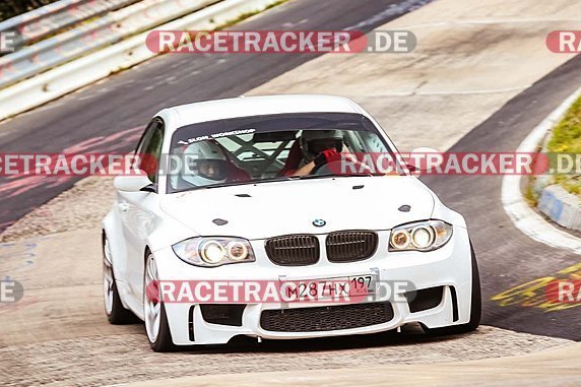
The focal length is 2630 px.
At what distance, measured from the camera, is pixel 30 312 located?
2074 centimetres

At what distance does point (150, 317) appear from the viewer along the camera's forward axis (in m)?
16.6

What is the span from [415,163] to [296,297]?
12.9m

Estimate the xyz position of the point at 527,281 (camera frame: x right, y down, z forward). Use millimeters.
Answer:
(1725, 643, 19105)

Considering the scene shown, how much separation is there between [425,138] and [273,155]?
12.1 metres

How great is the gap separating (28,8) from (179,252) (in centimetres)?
2750

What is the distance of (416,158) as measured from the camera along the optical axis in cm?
2820

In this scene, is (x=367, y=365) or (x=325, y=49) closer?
(x=367, y=365)

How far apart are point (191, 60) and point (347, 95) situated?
5.82 m

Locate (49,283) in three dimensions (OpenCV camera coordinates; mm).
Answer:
(-2138, 801, 23255)

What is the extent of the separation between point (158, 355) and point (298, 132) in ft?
9.17

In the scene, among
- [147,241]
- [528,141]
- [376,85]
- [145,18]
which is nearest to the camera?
[147,241]

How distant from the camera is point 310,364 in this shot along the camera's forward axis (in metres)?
14.4

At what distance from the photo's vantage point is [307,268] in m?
15.4

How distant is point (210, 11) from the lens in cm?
4177

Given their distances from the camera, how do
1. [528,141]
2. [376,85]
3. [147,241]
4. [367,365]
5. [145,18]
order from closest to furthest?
[367,365], [147,241], [528,141], [376,85], [145,18]

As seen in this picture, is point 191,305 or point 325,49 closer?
point 191,305

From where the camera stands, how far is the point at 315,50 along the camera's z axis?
38625 millimetres

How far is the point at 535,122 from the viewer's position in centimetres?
2998

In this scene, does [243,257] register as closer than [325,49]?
Yes

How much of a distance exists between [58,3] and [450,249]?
2387cm

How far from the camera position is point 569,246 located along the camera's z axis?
822 inches

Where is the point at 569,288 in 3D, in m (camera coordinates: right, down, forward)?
(1.92, 0.66, 18.11)
